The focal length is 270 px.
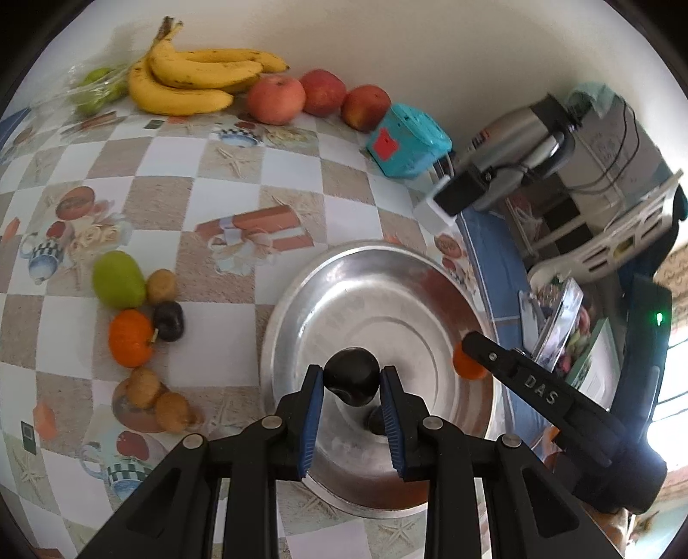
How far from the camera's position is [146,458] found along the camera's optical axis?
4.55 inches

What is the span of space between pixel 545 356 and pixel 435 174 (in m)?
0.352

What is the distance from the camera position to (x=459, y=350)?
197mm

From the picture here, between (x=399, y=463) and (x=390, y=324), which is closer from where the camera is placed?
(x=399, y=463)

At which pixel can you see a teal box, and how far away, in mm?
(406, 140), 271 mm

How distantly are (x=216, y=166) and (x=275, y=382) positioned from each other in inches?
8.33

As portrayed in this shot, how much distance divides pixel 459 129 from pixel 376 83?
21.4cm

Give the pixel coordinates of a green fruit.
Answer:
(118,280)

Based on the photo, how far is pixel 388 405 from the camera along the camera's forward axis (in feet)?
0.316

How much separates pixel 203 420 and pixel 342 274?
158mm

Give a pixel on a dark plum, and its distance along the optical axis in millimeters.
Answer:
[351, 375], 114 millimeters

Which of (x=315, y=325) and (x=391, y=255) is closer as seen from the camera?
(x=315, y=325)

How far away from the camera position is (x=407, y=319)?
10.04 inches

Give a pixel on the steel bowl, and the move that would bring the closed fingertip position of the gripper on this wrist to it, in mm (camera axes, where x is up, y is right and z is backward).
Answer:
(301, 297), offset (39, -33, -55)

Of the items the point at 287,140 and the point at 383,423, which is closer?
the point at 383,423

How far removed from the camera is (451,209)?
0.299 metres

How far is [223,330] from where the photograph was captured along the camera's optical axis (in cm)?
17.6

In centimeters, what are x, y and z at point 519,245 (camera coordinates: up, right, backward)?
(12.7, 37.9, -48.8)

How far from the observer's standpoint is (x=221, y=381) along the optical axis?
6.43 inches

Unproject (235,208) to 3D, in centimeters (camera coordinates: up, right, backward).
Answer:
(8.4, -10.1, -21.0)

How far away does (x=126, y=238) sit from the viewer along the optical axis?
15.5cm
